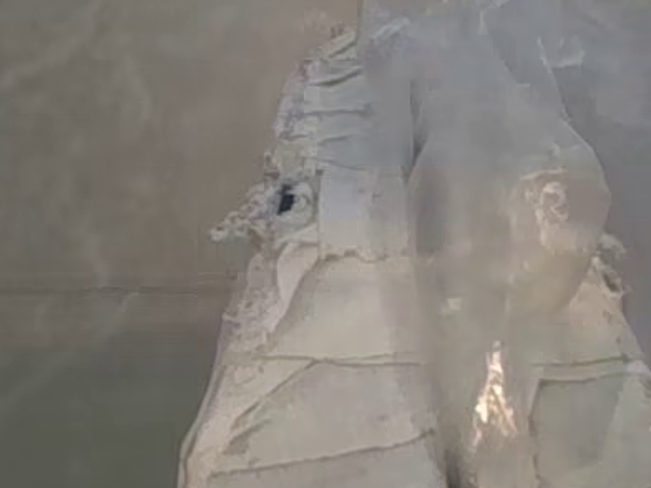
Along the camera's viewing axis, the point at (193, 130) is 1.01 metres out.
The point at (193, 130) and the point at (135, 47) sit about 0.13 metres from each other.
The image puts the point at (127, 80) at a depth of 1.05 metres.
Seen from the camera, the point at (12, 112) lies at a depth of 1.03 metres.
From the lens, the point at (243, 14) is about 1.10 metres away.
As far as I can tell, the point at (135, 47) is 1.08 metres from the camera.
